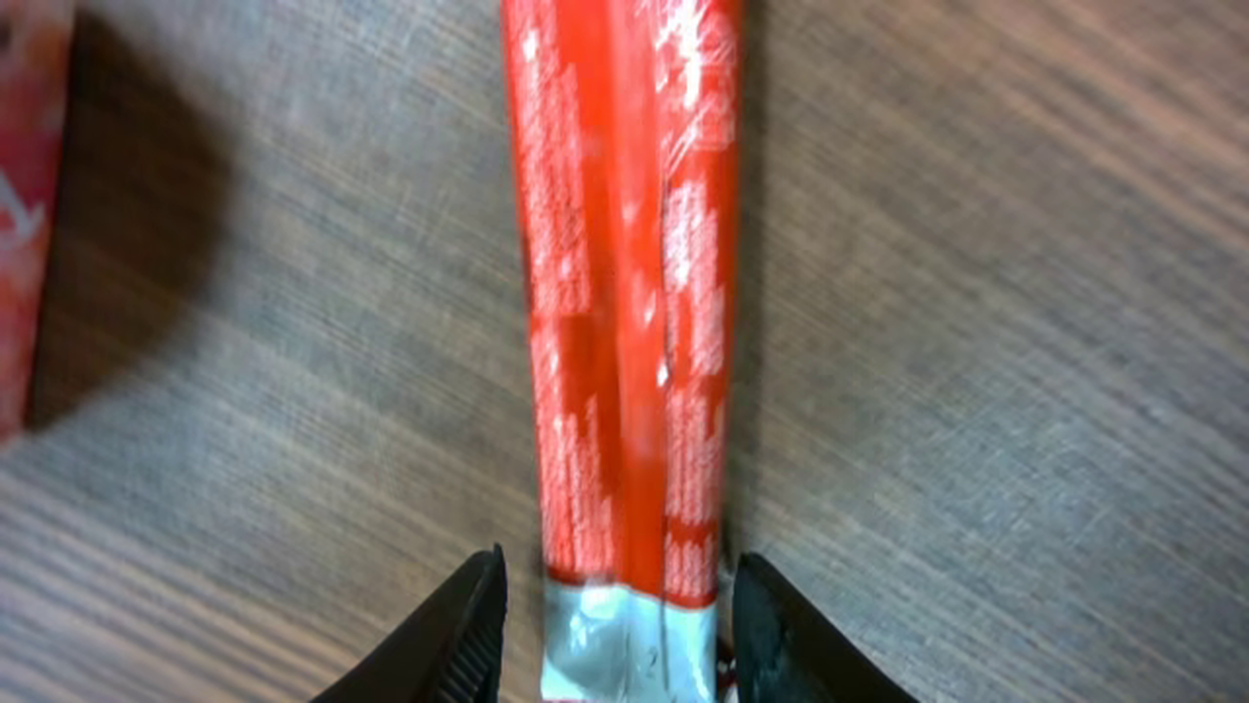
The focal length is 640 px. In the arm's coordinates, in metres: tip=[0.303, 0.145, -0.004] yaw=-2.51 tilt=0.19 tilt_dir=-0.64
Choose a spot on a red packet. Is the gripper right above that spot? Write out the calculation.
Red packet: at (32, 194)
Going straight down, the gripper lands at: (616, 582)
Gap right in the picture ≈ -0.085 m
Gap up in the picture ≈ 0.056 m
Picture right, in the arm's axes = (cos(yaw), sin(yaw)) = (cos(-2.51), sin(-2.51)) = (-0.807, -0.590)
Picture up, in the arm's axes = (-sin(yaw), cos(yaw)) = (0.590, -0.807)
Move = gap right × picture right + gap up × picture up = -0.085 × (-0.807, -0.590) + 0.056 × (0.590, -0.807) = (0.102, 0.005) m
Goal = tip + move = (0.303, 0.145) + (0.102, 0.005) = (0.405, 0.150) m
Length of the move = √(0.102² + 0.005²) = 0.102 m
Lined up (within 0.02 m)? 0.102 ≥ 0.02, so no
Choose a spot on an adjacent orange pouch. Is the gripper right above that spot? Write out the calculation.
Adjacent orange pouch: at (621, 65)
Going straight down, the gripper lands at: (616, 582)
Gap right in the picture ≈ 0.001 m
Gap up in the picture ≈ 0.071 m
Picture right, in the arm's axes = (cos(yaw), sin(yaw)) = (cos(-2.51), sin(-2.51)) = (-0.807, -0.590)
Picture up, in the arm's axes = (-sin(yaw), cos(yaw)) = (0.590, -0.807)
Move = gap right × picture right + gap up × picture up = 0.001 × (-0.807, -0.590) + 0.071 × (0.590, -0.807) = (0.041, -0.058) m
Goal = tip + move = (0.303, 0.145) + (0.041, -0.058) = (0.344, 0.087) m
Length of the move = √(0.041² + (-0.058)²) = 0.071 m
Lined up (within 0.02 m)? 0.071 ≥ 0.02, so no
